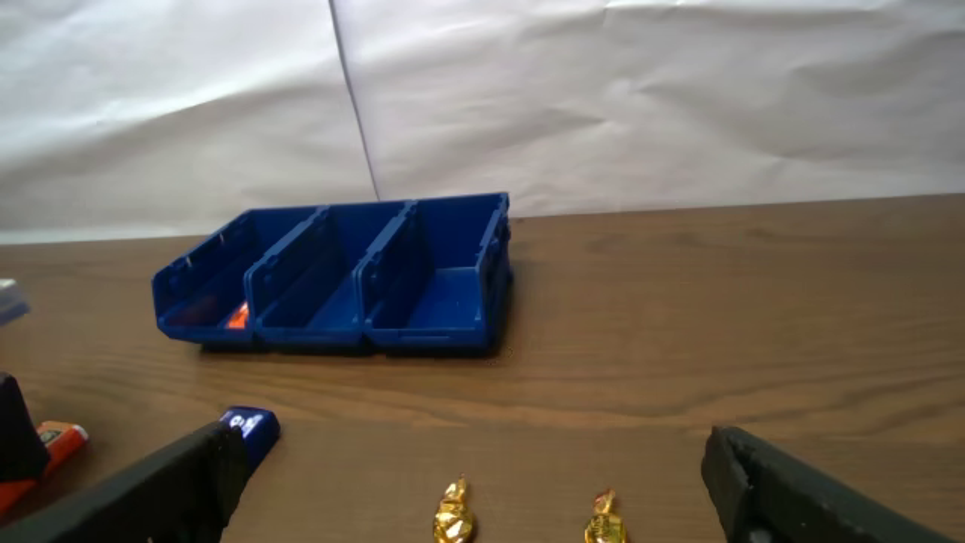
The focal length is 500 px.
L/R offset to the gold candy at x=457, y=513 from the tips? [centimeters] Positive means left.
1.4

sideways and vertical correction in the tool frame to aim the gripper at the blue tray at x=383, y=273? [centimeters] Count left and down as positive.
[8.7, 12.1]

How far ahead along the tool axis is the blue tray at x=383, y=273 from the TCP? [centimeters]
29.2

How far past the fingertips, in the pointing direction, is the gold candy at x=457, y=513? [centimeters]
10.2

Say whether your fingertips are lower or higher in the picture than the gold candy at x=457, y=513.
higher

